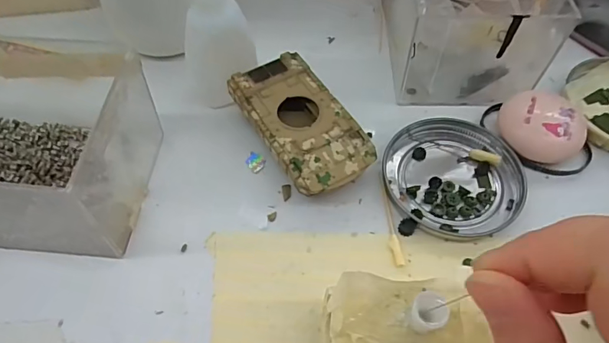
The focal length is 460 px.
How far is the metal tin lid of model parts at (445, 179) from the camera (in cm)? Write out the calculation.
Opposite edges: (383, 179), (526, 179)
Real span ≈ 8.3 cm
Apparent span = 526 − 383 = 143 px
Depth = focal length × real span ÷ apparent span = 460 × 8.3 ÷ 143 = 26.7 cm
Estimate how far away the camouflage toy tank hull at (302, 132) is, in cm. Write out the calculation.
Opposite edges: (262, 65), (346, 183)
Real span ≈ 8.8 cm
Apparent span = √((346 − 262)² + (183 − 65)²) = 145 px
Depth = focal length × real span ÷ apparent span = 460 × 8.8 ÷ 145 = 27.9 cm
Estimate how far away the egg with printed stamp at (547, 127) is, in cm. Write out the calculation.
Opposite edges: (497, 126), (586, 126)
Real span ≈ 5.4 cm
Apparent span = 586 − 497 = 89 px
Depth = focal length × real span ÷ apparent span = 460 × 5.4 ÷ 89 = 27.9 cm
